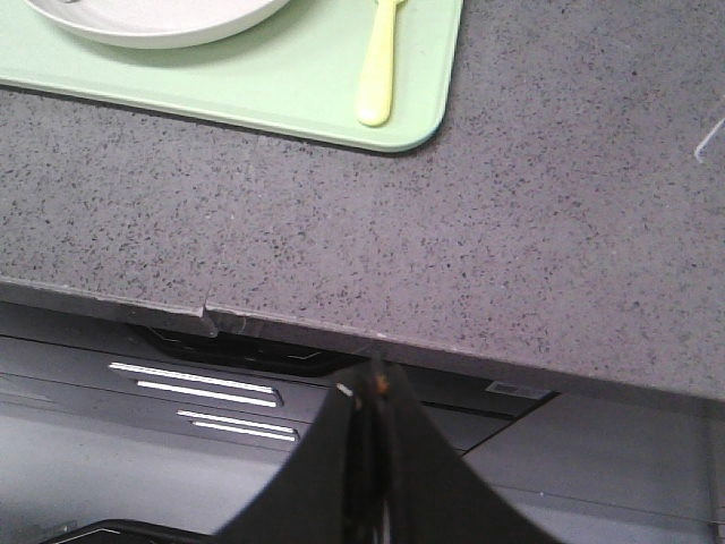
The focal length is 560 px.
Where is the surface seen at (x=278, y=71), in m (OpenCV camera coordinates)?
(-0.053, -0.123, 0.370)

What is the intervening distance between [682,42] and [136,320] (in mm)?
405

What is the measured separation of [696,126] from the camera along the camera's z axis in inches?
14.17

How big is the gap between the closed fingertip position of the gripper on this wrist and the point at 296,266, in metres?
0.201

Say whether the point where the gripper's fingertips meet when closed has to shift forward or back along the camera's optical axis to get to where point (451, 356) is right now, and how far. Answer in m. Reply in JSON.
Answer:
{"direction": "forward", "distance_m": 0.181}

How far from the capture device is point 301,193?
33.3 centimetres

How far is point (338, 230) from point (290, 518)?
261 millimetres

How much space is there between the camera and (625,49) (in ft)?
1.273

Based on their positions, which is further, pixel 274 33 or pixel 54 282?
pixel 274 33

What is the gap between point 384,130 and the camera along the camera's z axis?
349 mm

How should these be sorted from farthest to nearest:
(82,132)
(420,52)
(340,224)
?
1. (420,52)
2. (82,132)
3. (340,224)

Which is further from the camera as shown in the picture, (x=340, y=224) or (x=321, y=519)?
(x=340, y=224)

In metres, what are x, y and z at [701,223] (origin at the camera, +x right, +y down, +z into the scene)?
(0.200, -0.020, 0.329)

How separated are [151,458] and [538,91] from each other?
0.926m

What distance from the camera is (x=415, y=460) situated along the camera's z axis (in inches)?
3.09

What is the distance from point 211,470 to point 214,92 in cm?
81.7

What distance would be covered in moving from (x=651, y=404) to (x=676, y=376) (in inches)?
1.04

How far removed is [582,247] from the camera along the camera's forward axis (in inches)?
12.64

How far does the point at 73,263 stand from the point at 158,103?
111 mm

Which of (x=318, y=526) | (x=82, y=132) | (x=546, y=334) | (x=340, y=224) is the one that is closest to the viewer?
(x=318, y=526)

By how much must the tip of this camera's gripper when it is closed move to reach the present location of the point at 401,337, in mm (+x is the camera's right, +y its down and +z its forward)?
(20, 10, 179)

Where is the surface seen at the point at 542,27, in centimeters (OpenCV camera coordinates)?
(12.9, -16.2, 39.5)

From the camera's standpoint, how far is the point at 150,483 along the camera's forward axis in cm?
99.0

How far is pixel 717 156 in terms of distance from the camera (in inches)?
13.76

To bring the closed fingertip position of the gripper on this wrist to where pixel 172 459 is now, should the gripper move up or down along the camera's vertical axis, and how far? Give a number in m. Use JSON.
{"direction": "down", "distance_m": 0.326}

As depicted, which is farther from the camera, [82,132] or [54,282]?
[82,132]

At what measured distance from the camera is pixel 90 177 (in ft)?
1.096
